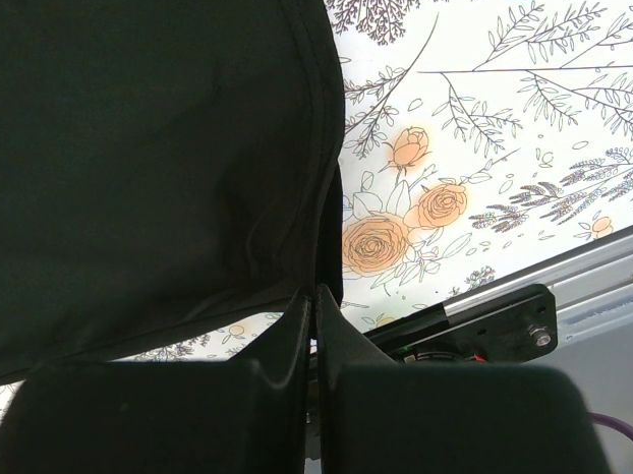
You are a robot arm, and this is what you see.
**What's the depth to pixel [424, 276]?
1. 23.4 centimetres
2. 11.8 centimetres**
1

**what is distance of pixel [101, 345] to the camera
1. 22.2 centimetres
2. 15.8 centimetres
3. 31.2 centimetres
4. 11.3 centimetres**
1

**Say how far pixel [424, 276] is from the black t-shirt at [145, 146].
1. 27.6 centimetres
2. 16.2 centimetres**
2

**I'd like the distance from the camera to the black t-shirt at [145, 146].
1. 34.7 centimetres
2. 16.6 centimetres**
2

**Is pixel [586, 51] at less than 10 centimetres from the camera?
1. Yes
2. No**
2

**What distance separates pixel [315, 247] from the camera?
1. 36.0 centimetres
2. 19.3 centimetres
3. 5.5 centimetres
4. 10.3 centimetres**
2

